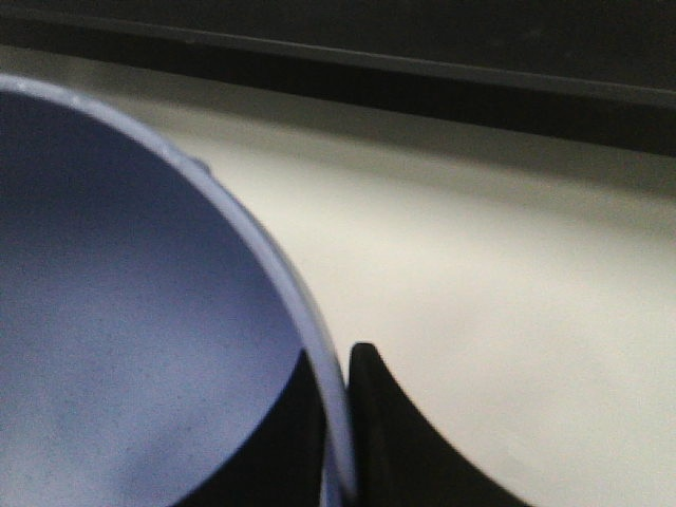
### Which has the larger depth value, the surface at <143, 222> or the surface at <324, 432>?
The surface at <143, 222>

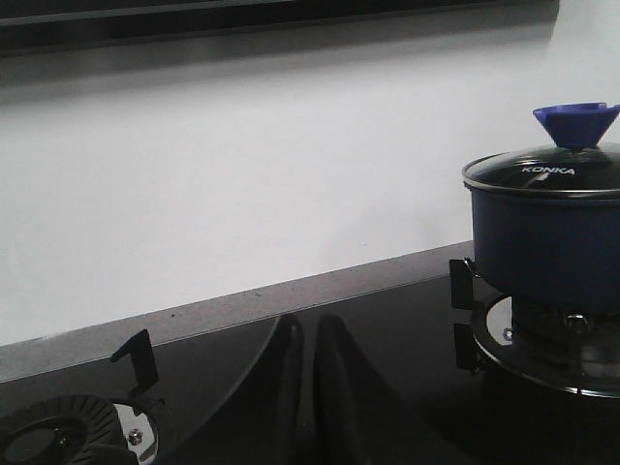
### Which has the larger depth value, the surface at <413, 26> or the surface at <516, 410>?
The surface at <413, 26>

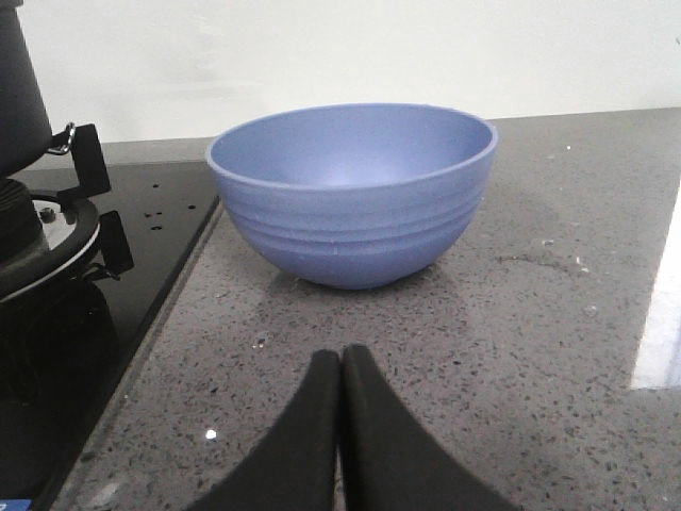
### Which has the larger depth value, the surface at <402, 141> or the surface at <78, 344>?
The surface at <402, 141>

